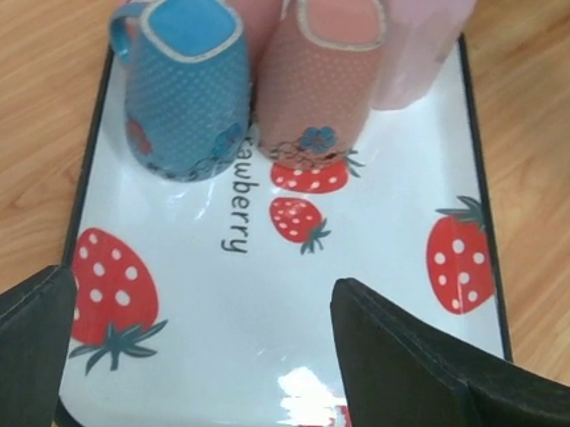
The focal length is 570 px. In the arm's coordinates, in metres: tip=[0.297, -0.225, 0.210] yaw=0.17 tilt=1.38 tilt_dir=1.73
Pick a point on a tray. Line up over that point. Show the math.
Tray: at (204, 385)
Going straight down, the gripper lands at: (189, 412)
Offset right in the image: about 0.008 m
Offset up in the image: about 0.016 m
Image right, in the arm's axes = (cos(yaw), sin(yaw)) = (cos(0.17), sin(0.17)) = (0.986, 0.169)
Image up, in the arm's axes = (-sin(yaw), cos(yaw)) = (-0.169, 0.986)
Move = offset right * image right + offset up * image up = 0.008 * (0.986, 0.169) + 0.016 * (-0.169, 0.986) = (0.005, 0.017) m
New position = tip + move = (0.297, -0.225) + (0.005, 0.017) = (0.302, -0.208) m
Length of the move = sqrt(0.005^2 + 0.017^2) = 0.018 m
Already lined up (within 0.02 m)? 0.018 < 0.02, so yes
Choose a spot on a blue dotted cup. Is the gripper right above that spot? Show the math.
Blue dotted cup: at (184, 53)
Going straight down, the gripper lands at: (189, 412)
Offset right in the image: about -0.008 m
Offset up in the image: about 0.161 m
Image right, in the arm's axes = (cos(yaw), sin(yaw)) = (cos(0.17), sin(0.17)) = (0.986, 0.169)
Image up, in the arm's axes = (-sin(yaw), cos(yaw)) = (-0.169, 0.986)
Move = offset right * image right + offset up * image up = -0.008 * (0.986, 0.169) + 0.161 * (-0.169, 0.986) = (-0.035, 0.157) m
New position = tip + move = (0.297, -0.225) + (-0.035, 0.157) = (0.262, -0.068) m
Length of the move = sqrt((-0.035)^2 + 0.157^2) = 0.161 m
Lined up (within 0.02 m)? 0.161 >= 0.02, so no
